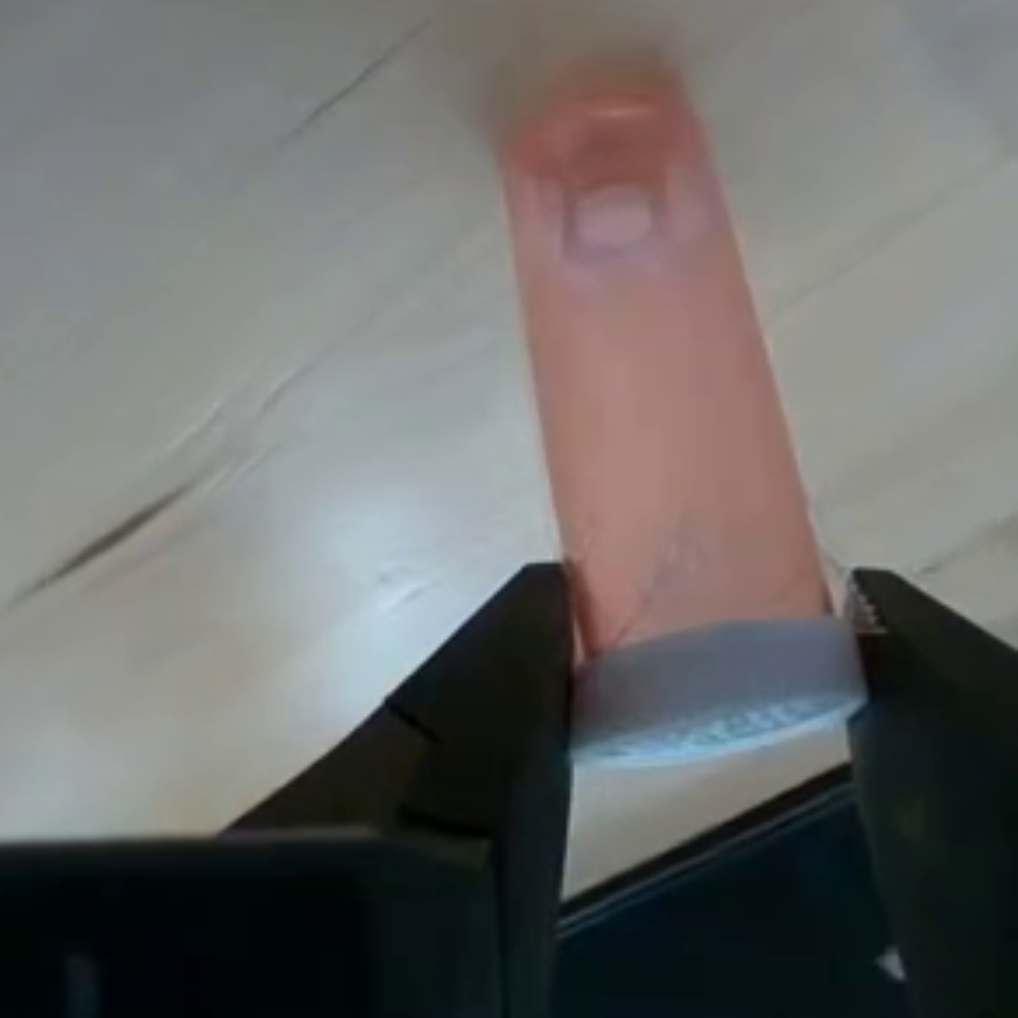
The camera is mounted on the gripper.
Planning a pinch grasp on the pink bottle at pixel (718, 641): how wide is it, in centimeters? Around 2.1 cm, I'd say.
What's the depth to the pink bottle at pixel (718, 641), in centimeters? The depth is 8.6 cm.
